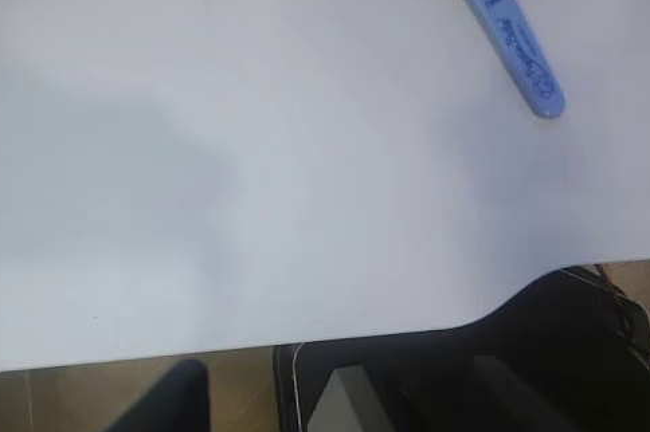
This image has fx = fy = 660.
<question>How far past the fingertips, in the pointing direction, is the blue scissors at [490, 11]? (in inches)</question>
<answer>Around 8.4in forward.</answer>
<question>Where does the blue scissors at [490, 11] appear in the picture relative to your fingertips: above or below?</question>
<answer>In the picture, the blue scissors at [490, 11] is above the fingertips.</answer>
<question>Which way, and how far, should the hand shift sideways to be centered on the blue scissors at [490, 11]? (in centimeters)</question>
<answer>7.1cm to the right or so.</answer>
